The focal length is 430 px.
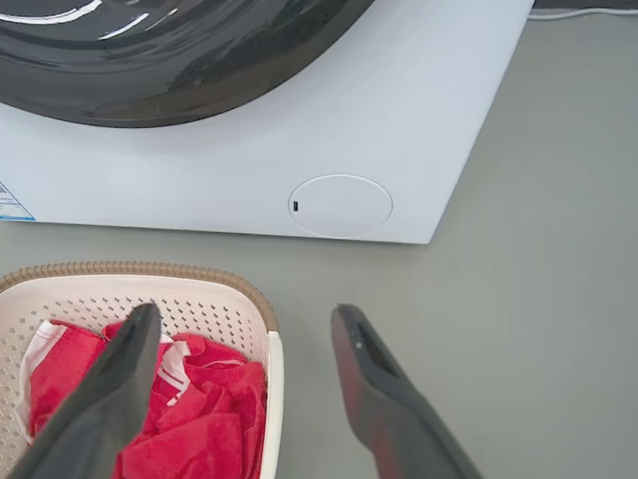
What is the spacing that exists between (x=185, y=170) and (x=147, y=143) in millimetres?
47

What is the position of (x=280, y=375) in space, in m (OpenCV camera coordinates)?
(-0.026, 0.094, 0.289)

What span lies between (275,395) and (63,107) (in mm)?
285

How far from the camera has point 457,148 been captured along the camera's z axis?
15.59 inches

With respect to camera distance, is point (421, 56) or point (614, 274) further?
point (614, 274)

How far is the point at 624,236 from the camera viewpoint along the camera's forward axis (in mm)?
542

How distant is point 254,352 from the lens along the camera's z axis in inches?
15.27

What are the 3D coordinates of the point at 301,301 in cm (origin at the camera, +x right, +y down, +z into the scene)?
(-2.0, 6.9, 47.8)

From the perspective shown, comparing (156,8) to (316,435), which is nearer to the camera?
(156,8)

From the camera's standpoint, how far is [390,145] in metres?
0.396

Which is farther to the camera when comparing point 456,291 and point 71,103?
point 456,291

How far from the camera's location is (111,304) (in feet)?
1.261

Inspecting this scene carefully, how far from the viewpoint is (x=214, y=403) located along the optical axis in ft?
1.159

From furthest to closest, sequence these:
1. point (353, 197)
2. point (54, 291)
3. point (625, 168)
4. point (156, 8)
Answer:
1. point (625, 168)
2. point (353, 197)
3. point (54, 291)
4. point (156, 8)

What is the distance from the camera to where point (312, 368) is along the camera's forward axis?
0.431 metres

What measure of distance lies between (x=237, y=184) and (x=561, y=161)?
16.87 inches

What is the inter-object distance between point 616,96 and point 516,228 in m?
0.320

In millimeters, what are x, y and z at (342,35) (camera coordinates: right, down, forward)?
(13, -131, 295)

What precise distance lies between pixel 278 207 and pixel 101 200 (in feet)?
0.699

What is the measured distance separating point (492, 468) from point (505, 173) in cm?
36.5

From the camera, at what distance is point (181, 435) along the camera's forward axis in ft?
1.057

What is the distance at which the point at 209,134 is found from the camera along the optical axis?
1.282 ft

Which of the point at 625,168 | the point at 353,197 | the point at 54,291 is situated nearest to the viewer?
the point at 54,291
